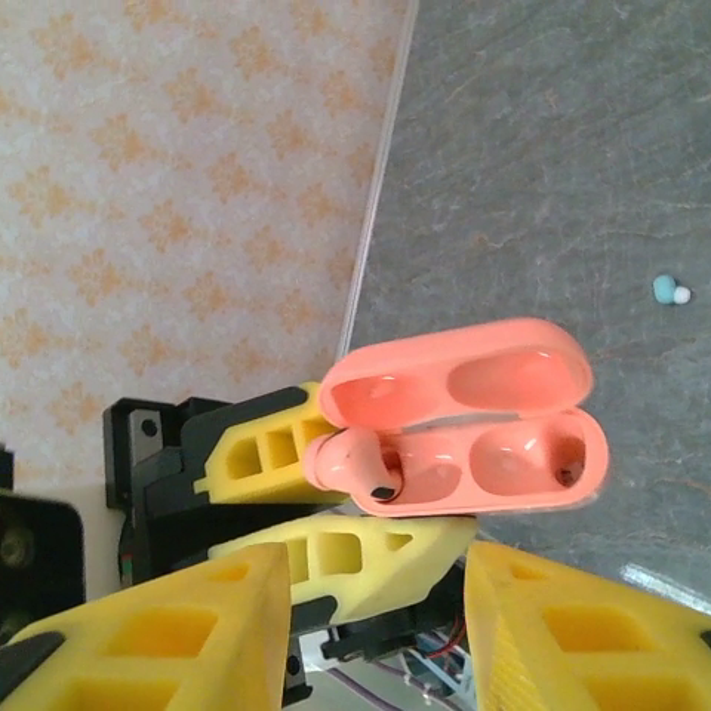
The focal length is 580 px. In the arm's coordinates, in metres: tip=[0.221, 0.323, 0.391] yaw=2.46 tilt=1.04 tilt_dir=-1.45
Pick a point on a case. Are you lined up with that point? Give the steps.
Case: at (489, 422)
Where the gripper would land if lowered straight down: right of the image
Error right in the image ≈ -0.009 m
Error up in the image ≈ 0.026 m
Image right, in the arm's axes = (cos(yaw), sin(yaw)) = (cos(2.46), sin(2.46)) = (-0.777, 0.630)
Image up, in the arm's axes = (-sin(yaw), cos(yaw)) = (-0.630, -0.777)
Move = error right * image right + error up * image up = -0.009 * (-0.777, 0.630) + 0.026 * (-0.630, -0.777) = (-0.009, -0.026) m
Target = tip + move = (0.221, 0.323) + (-0.009, -0.026) = (0.212, 0.297) m
Distance to move = sqrt((-0.009)^2 + (-0.026)^2) = 0.028 m
Lined up (within 0.02 m)? 0.028 >= 0.02, so no
